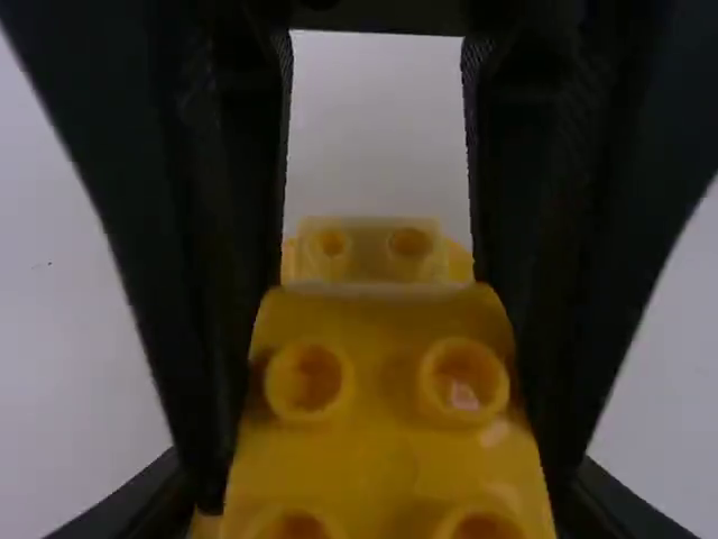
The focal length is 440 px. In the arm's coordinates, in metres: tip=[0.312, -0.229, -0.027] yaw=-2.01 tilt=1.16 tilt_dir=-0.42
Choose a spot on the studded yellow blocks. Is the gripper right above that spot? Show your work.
Studded yellow blocks: at (384, 393)
Where the gripper would land: (370, 433)
Offset right in the picture ≈ 0.005 m
Offset up in the picture ≈ -0.012 m, ignoring height (the point only appears above the landing spot because of the viewpoint)
Picture right, in the arm's axes = (cos(yaw), sin(yaw)) = (cos(-2.01), sin(-2.01)) = (-0.425, -0.905)
Picture up, in the arm's axes = (-sin(yaw), cos(yaw)) = (0.905, -0.425)
Move = offset right · picture right + offset up · picture up = 0.005 · (-0.425, -0.905) + (-0.012) · (0.905, -0.425) = (-0.013, 0.001) m
Goal = tip + move = (0.312, -0.229) + (-0.013, 0.001) = (0.299, -0.228) m
Length of the move = √((-0.013)² + 0.001²) = 0.013 m
Lined up (within 0.02 m)? 0.013 < 0.02, so yes
